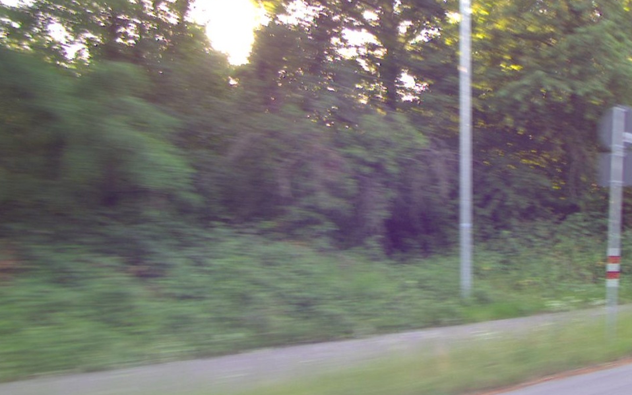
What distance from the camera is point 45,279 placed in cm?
977

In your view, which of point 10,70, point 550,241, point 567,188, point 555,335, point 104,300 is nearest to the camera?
point 555,335

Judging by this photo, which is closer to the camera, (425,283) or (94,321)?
(94,321)

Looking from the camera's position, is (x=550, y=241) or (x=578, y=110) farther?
(x=578, y=110)

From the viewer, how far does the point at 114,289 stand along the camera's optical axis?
9.48 m

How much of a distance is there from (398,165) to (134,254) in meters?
6.84

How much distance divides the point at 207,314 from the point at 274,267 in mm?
2549

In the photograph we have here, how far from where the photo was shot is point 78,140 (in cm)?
1073

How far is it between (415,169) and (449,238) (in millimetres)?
2944

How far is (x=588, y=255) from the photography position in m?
17.3

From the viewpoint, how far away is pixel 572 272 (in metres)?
16.7

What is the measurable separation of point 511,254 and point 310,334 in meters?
8.44

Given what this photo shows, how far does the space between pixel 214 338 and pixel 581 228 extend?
556 inches

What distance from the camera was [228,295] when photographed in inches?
393

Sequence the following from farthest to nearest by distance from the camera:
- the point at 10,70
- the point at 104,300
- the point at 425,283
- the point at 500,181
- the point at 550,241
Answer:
the point at 500,181 > the point at 550,241 > the point at 425,283 > the point at 10,70 > the point at 104,300

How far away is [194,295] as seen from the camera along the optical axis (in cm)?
1025

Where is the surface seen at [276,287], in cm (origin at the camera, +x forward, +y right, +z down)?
(1118, -66, 148)

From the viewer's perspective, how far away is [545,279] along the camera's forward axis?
15487 millimetres

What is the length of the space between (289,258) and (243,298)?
219 cm

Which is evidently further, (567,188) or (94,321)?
(567,188)

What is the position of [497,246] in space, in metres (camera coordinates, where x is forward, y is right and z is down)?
(18.21, 5.14, 1.35)

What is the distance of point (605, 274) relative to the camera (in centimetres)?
1716

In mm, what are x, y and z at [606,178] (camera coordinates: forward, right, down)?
(8859, 4022, -254)
